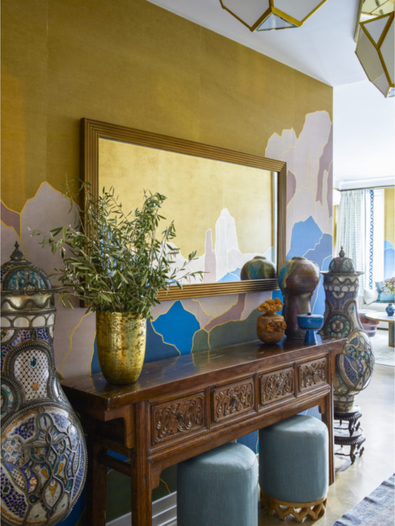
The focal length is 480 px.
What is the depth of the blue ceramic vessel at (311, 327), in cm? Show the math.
Edge pixels: (310, 313), (310, 345)
Physical span ≈ 18.2 cm
Apparent span = 345 - 313 = 32 px
Distance = focal length · physical span / apparent span = 480 · 18.2 / 32 = 273.0 cm
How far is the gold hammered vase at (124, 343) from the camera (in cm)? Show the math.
Edge pixels: (120, 312), (120, 384)
Physical span ≈ 28.3 cm
Apparent span = 384 - 312 = 72 px
Distance = focal length · physical span / apparent span = 480 · 28.3 / 72 = 188.7 cm
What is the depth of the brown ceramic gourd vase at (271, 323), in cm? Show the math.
Edge pixels: (270, 298), (270, 344)
Physical span ≈ 26.3 cm
Apparent span = 344 - 298 = 46 px
Distance = focal length · physical span / apparent span = 480 · 26.3 / 46 = 274.4 cm
